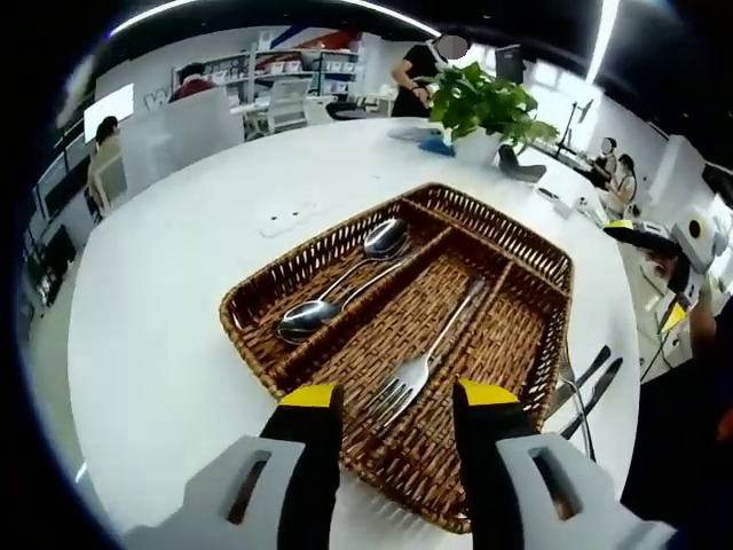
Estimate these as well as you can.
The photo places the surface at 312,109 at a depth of 195.8 cm.
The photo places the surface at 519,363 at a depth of 20.5 cm.
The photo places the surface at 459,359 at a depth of 20.5 cm.
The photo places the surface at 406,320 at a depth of 22.7 cm.
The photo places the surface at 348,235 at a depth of 26.0 cm.
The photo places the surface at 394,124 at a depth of 92.9 cm.
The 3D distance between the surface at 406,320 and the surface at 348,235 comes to 11.1 cm.
